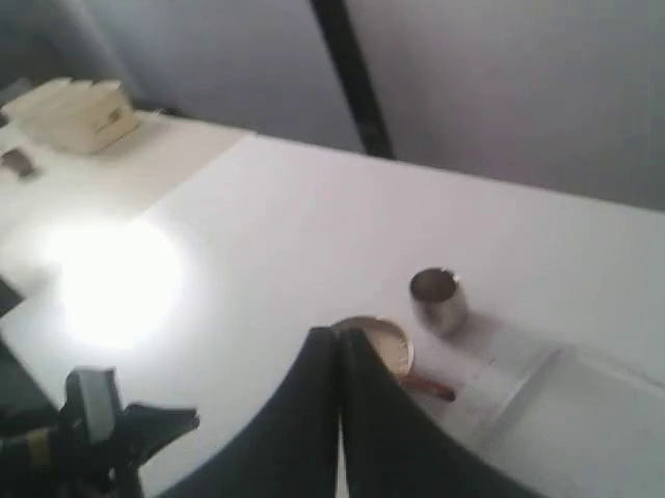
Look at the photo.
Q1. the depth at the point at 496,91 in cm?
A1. Depth: 128.7 centimeters.

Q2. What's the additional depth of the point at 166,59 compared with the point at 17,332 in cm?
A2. 110.0 centimeters farther.

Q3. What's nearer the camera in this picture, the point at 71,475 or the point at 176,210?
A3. The point at 71,475 is the nearer one.

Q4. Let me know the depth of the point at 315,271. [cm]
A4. 86.4 centimeters.

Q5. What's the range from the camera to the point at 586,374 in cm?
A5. 60.2 centimeters.

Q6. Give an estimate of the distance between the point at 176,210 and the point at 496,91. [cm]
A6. Just about 82.8 centimeters.

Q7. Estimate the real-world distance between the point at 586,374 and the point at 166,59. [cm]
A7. They're about 194.1 centimeters apart.

